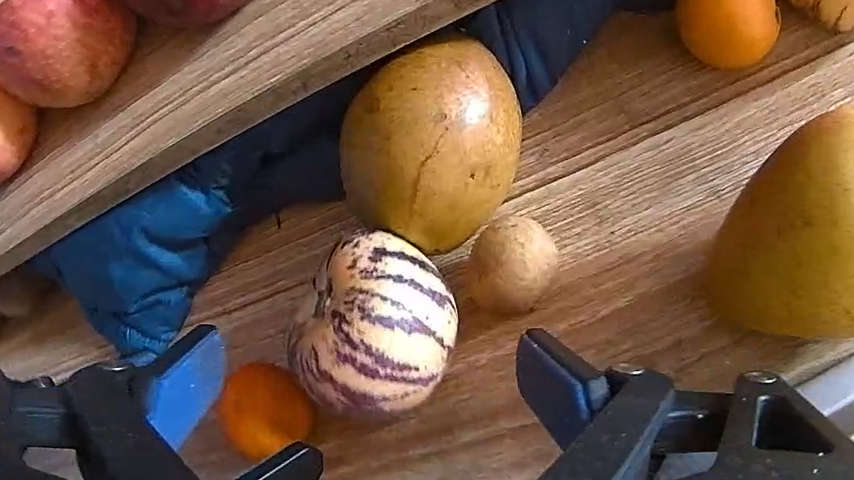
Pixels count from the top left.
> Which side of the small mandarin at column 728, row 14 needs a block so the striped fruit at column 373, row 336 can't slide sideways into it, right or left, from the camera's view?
Left
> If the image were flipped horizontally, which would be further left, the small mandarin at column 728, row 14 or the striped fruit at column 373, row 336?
The small mandarin
